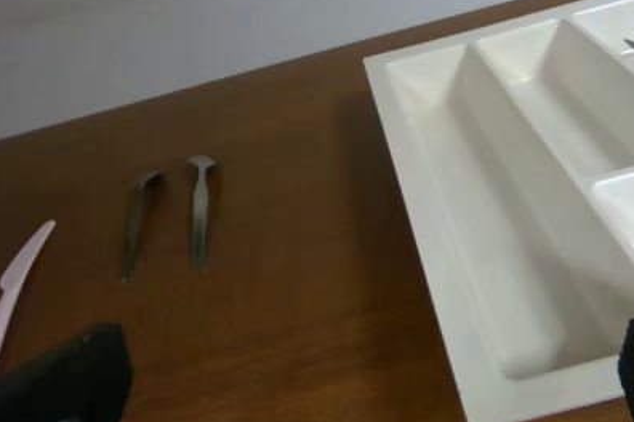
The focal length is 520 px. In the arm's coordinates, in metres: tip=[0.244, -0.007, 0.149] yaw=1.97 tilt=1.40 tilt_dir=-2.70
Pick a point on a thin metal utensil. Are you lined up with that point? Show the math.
Thin metal utensil: at (151, 178)
Spot straight below the gripper: below the picture
Gap right in the picture ≈ -0.247 m
Gap up in the picture ≈ 0.314 m
Picture right, in the arm's axes = (cos(yaw), sin(yaw)) = (cos(1.97), sin(1.97)) = (-0.389, 0.921)
Picture up, in the arm's axes = (-sin(yaw), cos(yaw)) = (-0.921, -0.389)
Move = gap right × picture right + gap up × picture up = -0.247 × (-0.389, 0.921) + 0.314 × (-0.921, -0.389) = (-0.193, -0.350) m
Target = tip + move = (0.244, -0.007) + (-0.193, -0.350) = (0.051, -0.357) m
Distance to move = √((-0.193)² + (-0.350)²) = 0.400 m
Lined up (within 0.02 m)? 0.400 ≥ 0.02, so no
